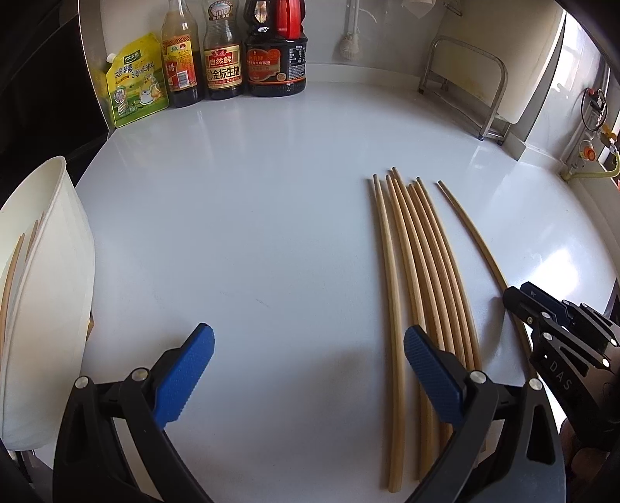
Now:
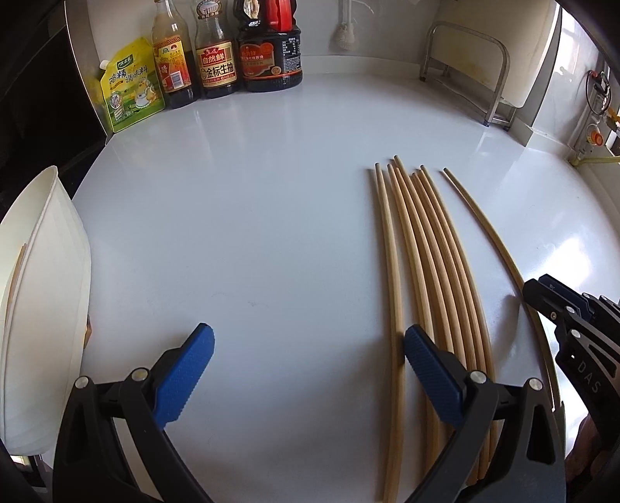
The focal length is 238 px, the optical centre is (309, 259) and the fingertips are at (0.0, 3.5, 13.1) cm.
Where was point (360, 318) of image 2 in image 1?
[359, 318]
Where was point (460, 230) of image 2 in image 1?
[452, 238]
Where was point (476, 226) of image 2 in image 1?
[466, 235]
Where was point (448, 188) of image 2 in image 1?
[442, 199]
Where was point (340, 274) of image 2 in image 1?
[341, 276]
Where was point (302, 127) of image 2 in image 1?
[305, 134]
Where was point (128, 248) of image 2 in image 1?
[132, 245]
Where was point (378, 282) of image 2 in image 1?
[376, 285]
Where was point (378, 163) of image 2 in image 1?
[375, 174]
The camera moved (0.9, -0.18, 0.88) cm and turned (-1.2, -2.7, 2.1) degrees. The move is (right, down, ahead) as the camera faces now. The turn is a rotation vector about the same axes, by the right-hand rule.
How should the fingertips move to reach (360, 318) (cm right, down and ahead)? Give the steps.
In image 1: (359, 318)
Lens distortion: small
Corrected for the turn = (359, 318) rotated by (1.2, 2.7, -2.1) degrees = (373, 311)
Shift in x = 373 − 360 = 13 px
Pixels from centre = 373 − 309 = 64 px
Depth = (focal length × move right − pixels from centre × move ahead) ÷ shift = (238 × 0.9 − 64 × 0.88) ÷ 13 = (214.2 − 56.32) ÷ 13 = 157.88 ÷ 13 = 12.1 cm
Right of the camera = (x − centre x) × depth ÷ focal length = (360 − 309) × 12.1 ÷ 238 = 2.6 cm
Down from the camera = (y − centre y) × depth ÷ focal length = (318 − 259) × 12.1 ÷ 238 = 3.0 cm
From the fingertips = (right, down, depth) − fingertips = (2.6, 3.0, 12.1) − (0.0, 3.5, 13.1) = (2.6, -0.5, -1.0) cm
Between the fingers? maybe
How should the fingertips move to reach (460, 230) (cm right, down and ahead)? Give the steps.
In image 1: (452, 238)
Lens distortion: too large to triangulate
Depth by eye ≈ 15.7 cm
Right of the camera ≈ 11.8 cm
Down from the camera ≈ -2.3 cm
From the fingertips = (right, down, depth) − fingertips = (11.8, -2.3, 15.7) − (0.0, 3.5, 13.1) = (11.8, -5.8, 2.6) cm
Between the fingers? no
